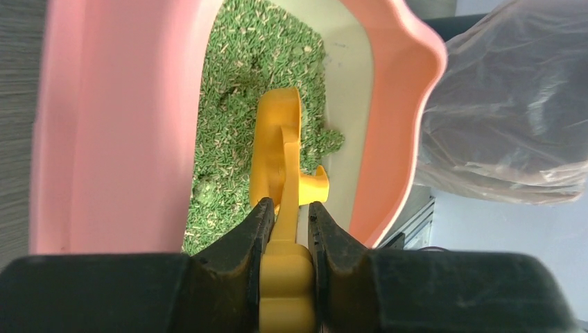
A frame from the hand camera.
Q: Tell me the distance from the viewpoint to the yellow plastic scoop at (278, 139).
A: 196mm
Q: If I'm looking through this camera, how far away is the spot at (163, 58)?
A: 101mm
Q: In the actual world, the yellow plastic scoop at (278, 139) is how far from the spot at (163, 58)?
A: 103mm
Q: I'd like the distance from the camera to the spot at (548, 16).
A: 295mm
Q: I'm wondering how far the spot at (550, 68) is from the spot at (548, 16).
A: 62mm
